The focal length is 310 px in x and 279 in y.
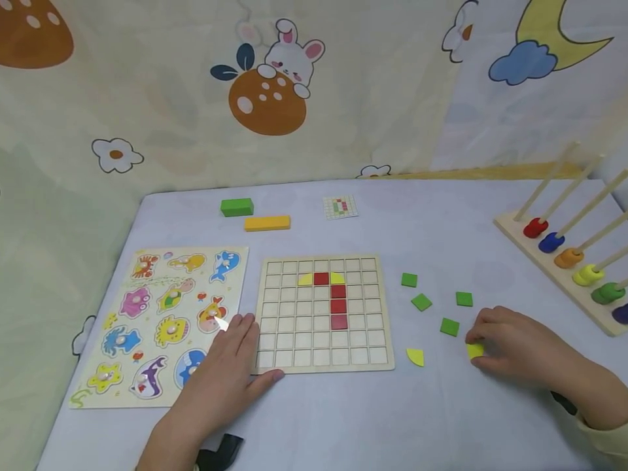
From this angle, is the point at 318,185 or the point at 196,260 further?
the point at 318,185

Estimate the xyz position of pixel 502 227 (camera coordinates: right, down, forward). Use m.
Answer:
(0.370, -0.018, 0.575)

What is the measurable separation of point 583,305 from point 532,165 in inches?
15.29

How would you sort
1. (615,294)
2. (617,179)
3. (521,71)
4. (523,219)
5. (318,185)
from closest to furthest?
(617,179), (615,294), (521,71), (523,219), (318,185)

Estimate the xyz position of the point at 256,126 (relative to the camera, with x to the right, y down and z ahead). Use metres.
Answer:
(-0.105, -0.224, 0.575)

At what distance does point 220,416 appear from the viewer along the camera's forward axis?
37.8cm

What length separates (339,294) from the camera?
20.74 inches

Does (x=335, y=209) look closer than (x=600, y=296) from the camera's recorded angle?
No

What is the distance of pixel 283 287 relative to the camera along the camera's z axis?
0.55 metres

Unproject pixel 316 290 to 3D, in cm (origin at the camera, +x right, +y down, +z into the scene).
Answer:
(0.5, 10.8, 53.8)

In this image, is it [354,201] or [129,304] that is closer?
[129,304]

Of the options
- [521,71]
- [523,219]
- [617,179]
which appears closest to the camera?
[617,179]

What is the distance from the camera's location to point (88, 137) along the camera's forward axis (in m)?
0.56

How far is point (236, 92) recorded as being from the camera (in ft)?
1.70

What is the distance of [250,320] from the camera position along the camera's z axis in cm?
51.5

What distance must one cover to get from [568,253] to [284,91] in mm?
561

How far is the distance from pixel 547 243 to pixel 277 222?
0.51 metres

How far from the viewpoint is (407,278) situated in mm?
533

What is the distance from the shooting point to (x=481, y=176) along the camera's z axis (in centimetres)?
69.8

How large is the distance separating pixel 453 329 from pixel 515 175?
1.571 ft

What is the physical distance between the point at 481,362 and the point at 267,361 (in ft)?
1.04

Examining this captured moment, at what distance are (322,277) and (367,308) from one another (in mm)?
102

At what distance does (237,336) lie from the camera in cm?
47.8
